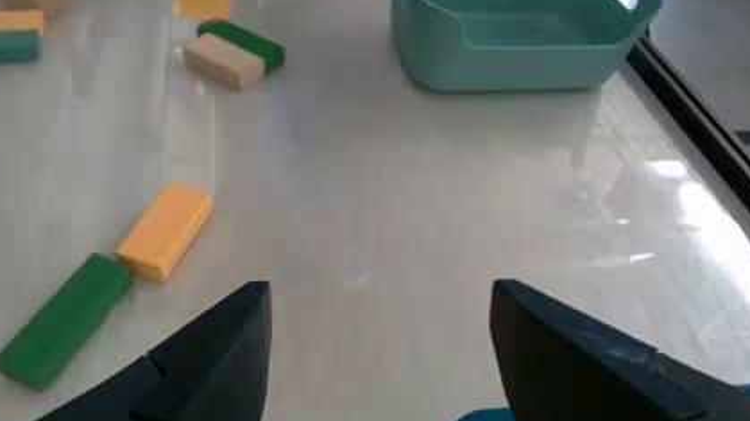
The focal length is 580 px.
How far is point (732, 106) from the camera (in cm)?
200.2
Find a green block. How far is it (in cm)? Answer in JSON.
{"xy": [40, 352], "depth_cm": 27.7}
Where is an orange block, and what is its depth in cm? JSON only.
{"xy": [158, 240], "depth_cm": 32.7}
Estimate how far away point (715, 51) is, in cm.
225.2
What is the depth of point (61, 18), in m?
0.499
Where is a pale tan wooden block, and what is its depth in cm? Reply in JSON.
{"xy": [219, 58], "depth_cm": 45.5}
